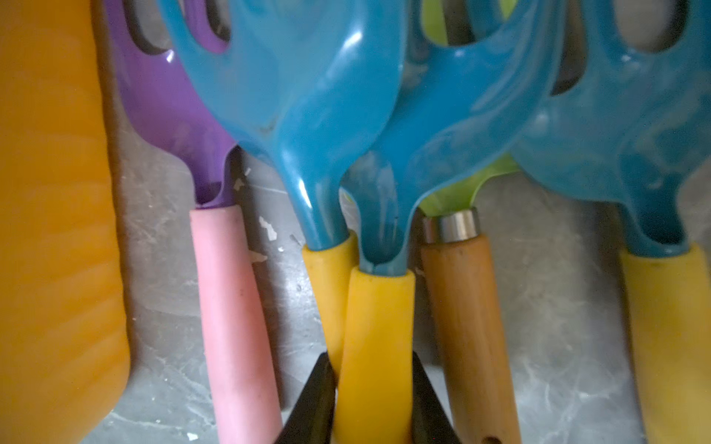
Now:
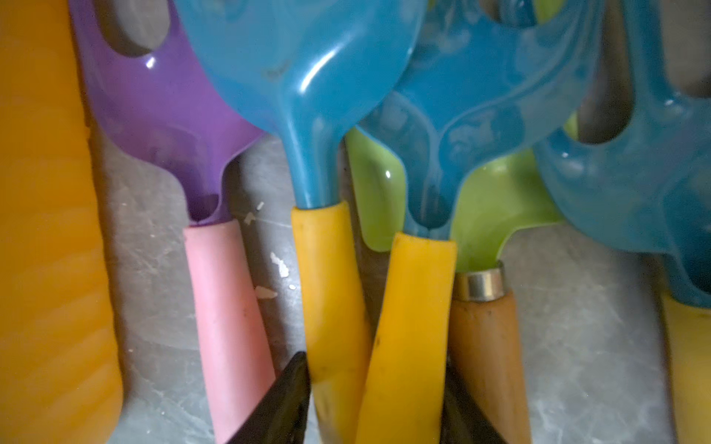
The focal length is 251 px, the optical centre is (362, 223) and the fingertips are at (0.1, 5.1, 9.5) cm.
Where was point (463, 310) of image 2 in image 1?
[437, 251]
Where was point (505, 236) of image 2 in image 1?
[478, 184]
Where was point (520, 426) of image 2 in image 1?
[500, 380]
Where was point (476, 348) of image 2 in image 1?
[450, 288]
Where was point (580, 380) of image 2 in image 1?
[563, 331]
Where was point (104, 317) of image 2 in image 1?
[112, 288]
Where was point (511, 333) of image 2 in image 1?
[486, 276]
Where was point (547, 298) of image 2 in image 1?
[525, 250]
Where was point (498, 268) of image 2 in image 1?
[471, 211]
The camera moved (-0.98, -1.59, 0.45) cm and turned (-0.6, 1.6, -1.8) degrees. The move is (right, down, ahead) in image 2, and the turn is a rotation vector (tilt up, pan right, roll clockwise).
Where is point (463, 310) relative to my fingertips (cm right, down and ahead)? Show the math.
In image 1: (437, 251)
Lens distortion: small
With the camera's turn undone = (437, 251) rotated by (0.6, -1.6, 1.8) degrees = (428, 250)
Disparity in y = 250 - 310 = -60 px
Pixels from centre = 250 - 223 = 27 px
Depth = (focal length * move down - pixels from centre * move ahead) / disparity = (251 * (-1.59) - 27 * 0.45) / (-60) = (-399.09 - 12.15) / (-60) = -411.24 / (-60) = 6.9 cm
Right of the camera ~ 2.8 cm
Down from the camera ~ 2.2 cm
Offset = (right, down, depth) - fingertips = (2.8, 2.2, 6.9) - (0.1, 5.1, 9.5) = (2.7, -2.9, -2.6) cm
Between the fingers? no
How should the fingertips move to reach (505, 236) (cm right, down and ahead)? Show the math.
In image 1: (478, 184)
Lens distortion: small
With the camera's turn undone = (478, 184) rotated by (0.6, -1.6, 1.8) degrees = (471, 185)
Disparity in y = 185 - 236 = -51 px
Pixels from centre = 185 - 223 = -38 px
Depth = (focal length * move down - pixels from centre * move ahead) / disparity = (251 * (-1.59) - (-38) * 0.45) / (-51) = (-399.09 - (-17.1)) / (-51) = -381.99 / (-51) = 7.5 cm
Right of the camera = (x - centre x) * depth / focal length = (505 - 362) * 7.5 / 251 = 4.3 cm
Down from the camera = (y - centre y) * depth / focal length = (236 - 223) * 7.5 / 251 = 0.4 cm
Offset = (right, down, depth) - fingertips = (4.3, 0.4, 7.5) - (0.1, 5.1, 9.5) = (4.2, -4.7, -2.0) cm
Between the fingers? no
